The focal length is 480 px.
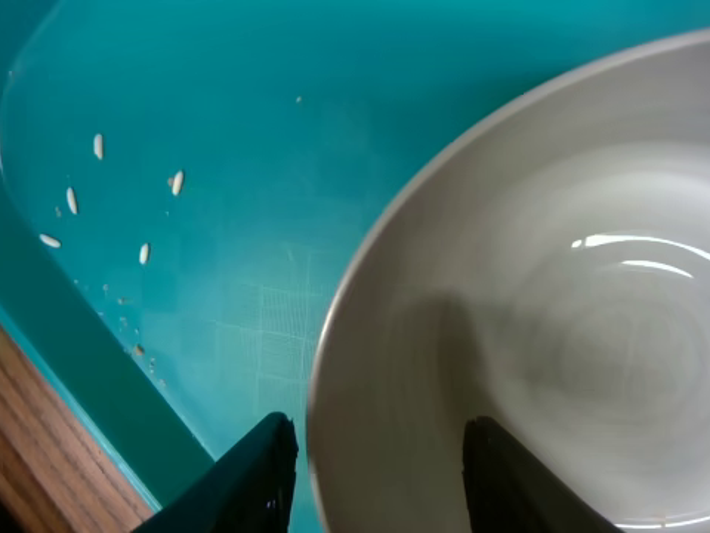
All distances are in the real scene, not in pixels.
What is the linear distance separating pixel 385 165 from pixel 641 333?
6.9 cm

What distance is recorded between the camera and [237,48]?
119mm

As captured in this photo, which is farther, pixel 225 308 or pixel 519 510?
pixel 225 308

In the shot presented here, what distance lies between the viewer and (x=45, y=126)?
13.7cm

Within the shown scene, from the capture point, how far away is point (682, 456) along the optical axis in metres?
0.107

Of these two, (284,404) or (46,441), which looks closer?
(284,404)

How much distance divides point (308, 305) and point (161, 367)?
2.04 inches

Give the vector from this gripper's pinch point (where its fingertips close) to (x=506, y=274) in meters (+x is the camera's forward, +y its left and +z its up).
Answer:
(0.011, -0.030, 0.033)

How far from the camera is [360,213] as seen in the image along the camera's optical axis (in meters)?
0.119

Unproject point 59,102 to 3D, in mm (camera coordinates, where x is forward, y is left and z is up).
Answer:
(134, 81, 45)

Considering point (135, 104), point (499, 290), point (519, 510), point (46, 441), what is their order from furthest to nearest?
point (46, 441) > point (135, 104) > point (499, 290) > point (519, 510)

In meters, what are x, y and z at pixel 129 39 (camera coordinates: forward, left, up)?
(0.125, 0.058, 0.059)

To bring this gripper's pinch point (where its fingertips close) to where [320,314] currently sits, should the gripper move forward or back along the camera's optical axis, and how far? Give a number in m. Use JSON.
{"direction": "forward", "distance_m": 0.033}

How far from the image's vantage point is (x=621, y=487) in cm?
11.3

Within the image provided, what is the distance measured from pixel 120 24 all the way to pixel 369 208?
0.080 meters

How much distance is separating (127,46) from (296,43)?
0.046 m

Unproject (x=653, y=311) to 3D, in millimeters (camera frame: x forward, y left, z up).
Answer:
(101, -65, -10)

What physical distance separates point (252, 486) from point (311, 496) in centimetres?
8.3

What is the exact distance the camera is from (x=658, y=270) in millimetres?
99

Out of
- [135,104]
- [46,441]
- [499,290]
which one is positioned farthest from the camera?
[46,441]

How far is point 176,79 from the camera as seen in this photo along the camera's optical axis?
124mm

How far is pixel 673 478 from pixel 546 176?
78 mm

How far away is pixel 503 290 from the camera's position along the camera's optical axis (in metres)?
0.107

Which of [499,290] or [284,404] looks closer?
[499,290]

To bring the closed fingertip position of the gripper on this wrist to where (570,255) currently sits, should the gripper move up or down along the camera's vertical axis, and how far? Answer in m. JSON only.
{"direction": "up", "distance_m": 0.037}

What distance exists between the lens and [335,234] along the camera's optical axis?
122 mm

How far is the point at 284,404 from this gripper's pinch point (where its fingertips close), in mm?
48
